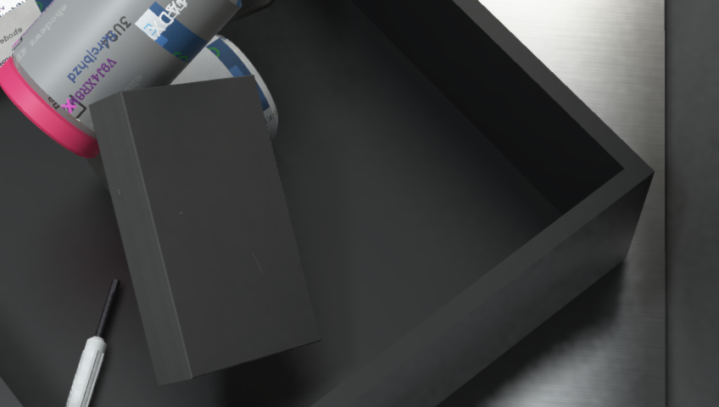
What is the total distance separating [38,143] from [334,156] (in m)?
0.209

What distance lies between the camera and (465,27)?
106.1 centimetres

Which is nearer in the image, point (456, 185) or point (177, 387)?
point (177, 387)

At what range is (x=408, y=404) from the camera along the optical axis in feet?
3.289

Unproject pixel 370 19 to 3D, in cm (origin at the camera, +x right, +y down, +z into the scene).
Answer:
(0.8, -13.5, 118.5)

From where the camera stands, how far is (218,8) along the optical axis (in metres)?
0.979

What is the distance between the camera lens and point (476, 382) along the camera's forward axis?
1.056m

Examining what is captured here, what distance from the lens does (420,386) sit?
990 mm

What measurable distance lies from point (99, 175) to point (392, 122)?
209 millimetres

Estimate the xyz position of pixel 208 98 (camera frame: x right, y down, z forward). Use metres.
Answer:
(-0.093, -0.064, 0.993)

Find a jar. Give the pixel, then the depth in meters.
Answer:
[103, 58], 0.966 meters

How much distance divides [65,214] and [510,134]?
12.23 inches

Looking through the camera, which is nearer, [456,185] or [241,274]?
[241,274]

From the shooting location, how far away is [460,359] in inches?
39.64

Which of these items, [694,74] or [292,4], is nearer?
[694,74]

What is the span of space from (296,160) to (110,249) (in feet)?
0.470

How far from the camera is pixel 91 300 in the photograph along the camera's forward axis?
1.080m

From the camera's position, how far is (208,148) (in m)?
0.985
